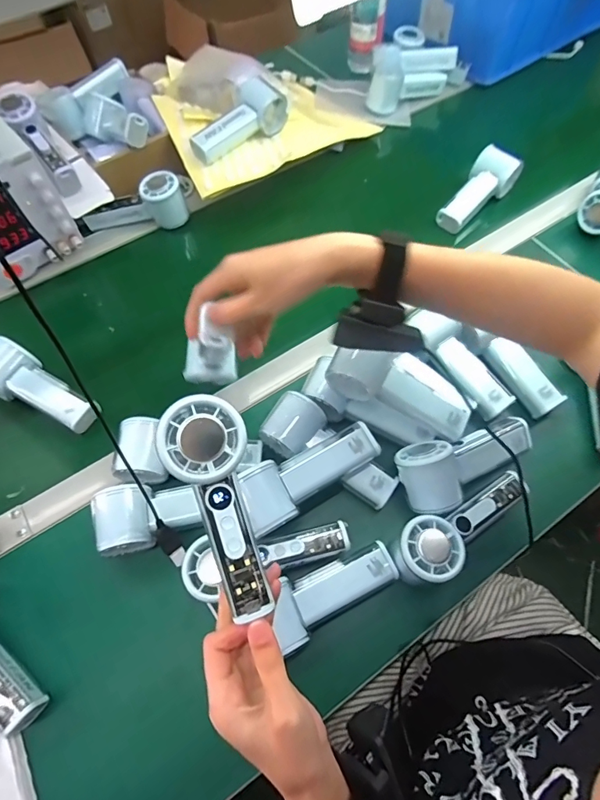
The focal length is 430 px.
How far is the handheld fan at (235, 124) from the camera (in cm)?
63.2
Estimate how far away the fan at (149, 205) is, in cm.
62.6
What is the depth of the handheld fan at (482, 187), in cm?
63.5
